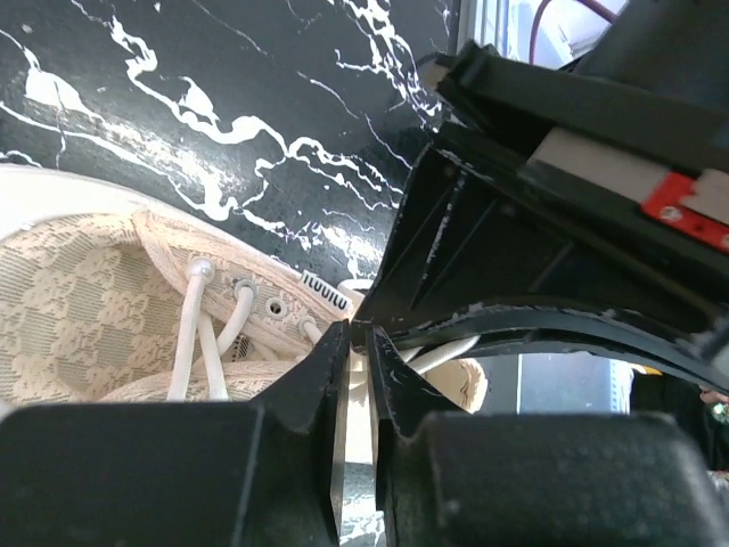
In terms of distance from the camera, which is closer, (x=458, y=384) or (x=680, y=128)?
(x=680, y=128)

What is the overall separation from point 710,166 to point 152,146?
0.202 metres

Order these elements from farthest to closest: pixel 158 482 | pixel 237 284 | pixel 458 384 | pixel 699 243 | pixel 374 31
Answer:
pixel 374 31
pixel 458 384
pixel 237 284
pixel 699 243
pixel 158 482

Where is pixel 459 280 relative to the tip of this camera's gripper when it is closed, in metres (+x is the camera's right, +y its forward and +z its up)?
(0.030, -0.017, 0.018)

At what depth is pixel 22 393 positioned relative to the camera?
116mm

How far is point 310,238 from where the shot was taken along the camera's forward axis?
26.2 centimetres

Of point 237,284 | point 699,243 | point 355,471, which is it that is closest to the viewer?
point 699,243

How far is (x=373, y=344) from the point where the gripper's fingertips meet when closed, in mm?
22

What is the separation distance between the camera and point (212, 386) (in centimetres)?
14.4

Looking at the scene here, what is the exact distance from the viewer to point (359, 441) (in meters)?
0.185

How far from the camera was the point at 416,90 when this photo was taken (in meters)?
0.362

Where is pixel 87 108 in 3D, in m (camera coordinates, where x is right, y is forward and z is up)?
(-0.114, 0.179, 0.069)

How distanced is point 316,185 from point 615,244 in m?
0.207

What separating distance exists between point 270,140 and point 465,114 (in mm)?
149

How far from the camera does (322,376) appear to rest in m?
0.099

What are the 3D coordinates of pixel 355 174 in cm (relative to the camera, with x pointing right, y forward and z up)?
(-0.7, 29.8, 6.9)

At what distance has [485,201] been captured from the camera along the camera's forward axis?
0.429 feet

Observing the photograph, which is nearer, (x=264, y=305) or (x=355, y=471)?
(x=264, y=305)

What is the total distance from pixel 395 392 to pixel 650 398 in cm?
109.3

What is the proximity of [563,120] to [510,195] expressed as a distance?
2.2 cm

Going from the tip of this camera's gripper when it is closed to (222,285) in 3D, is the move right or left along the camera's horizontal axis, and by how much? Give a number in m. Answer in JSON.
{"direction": "left", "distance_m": 0.049}

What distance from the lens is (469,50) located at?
0.115 meters

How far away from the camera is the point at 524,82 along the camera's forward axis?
0.339ft

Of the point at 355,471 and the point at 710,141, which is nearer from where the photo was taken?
the point at 710,141

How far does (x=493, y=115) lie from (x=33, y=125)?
16.7cm

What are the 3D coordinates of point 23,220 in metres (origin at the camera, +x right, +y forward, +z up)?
(-0.093, 0.119, 0.015)

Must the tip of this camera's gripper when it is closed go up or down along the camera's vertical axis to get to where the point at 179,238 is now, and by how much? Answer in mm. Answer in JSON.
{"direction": "up", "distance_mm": 33}
